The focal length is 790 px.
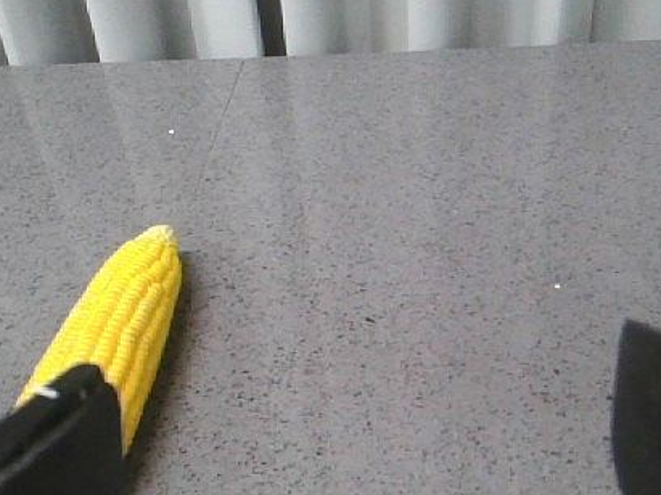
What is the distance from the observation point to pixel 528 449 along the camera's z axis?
35.7 centimetres

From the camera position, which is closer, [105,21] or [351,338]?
[351,338]

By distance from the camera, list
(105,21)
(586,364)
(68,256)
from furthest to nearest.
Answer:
(105,21) → (68,256) → (586,364)

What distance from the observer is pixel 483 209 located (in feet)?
1.661

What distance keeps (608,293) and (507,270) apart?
0.056 meters

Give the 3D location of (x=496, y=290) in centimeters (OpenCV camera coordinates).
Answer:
(9.3, 2.4, 44.4)

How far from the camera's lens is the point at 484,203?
1.682 feet

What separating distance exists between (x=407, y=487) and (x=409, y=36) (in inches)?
18.95

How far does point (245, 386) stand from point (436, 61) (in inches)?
15.84

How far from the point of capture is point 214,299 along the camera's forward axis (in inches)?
17.93

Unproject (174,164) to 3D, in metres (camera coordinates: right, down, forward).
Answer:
(-0.114, -0.061, 0.583)

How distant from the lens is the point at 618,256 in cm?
45.8

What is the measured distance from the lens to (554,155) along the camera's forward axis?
0.554 meters

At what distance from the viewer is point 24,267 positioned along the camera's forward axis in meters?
0.492

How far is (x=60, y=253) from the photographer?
503 mm

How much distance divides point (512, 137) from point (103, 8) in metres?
0.396

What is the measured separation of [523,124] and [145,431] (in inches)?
14.25

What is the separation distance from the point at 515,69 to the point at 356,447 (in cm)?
42.0

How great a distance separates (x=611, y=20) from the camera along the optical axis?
27.92 inches

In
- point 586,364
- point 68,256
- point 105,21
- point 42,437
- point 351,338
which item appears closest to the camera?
point 42,437

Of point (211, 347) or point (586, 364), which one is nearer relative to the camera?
point (586, 364)

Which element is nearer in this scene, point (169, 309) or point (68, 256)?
point (169, 309)

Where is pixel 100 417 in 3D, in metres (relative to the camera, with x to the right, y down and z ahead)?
(-0.031, 0.022, 0.109)
